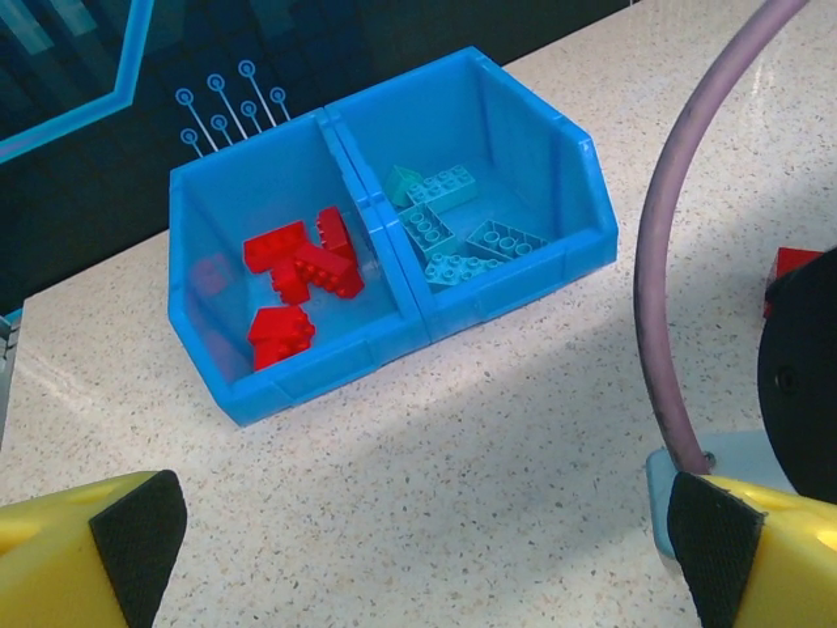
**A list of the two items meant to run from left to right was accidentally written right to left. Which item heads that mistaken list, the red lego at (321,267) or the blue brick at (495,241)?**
the blue brick

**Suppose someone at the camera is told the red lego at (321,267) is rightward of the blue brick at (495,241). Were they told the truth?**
no

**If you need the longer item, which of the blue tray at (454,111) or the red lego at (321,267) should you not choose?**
the red lego

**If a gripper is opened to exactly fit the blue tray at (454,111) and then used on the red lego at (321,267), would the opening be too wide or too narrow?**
too wide

